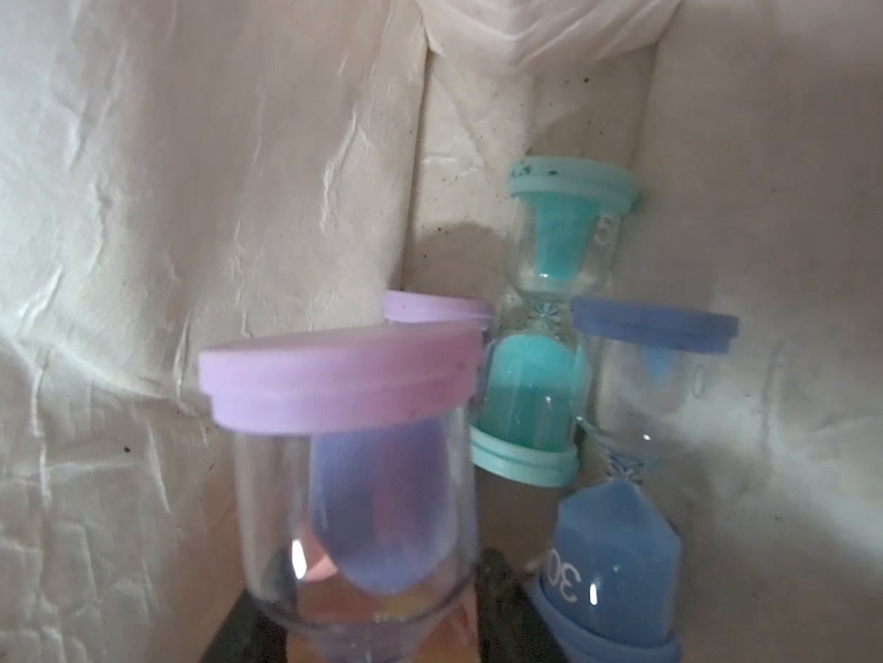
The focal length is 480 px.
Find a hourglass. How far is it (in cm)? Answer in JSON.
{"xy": [341, 407], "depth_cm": 6.1}
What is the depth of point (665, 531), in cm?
13.9
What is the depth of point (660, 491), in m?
0.153
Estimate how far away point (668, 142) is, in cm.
16.3
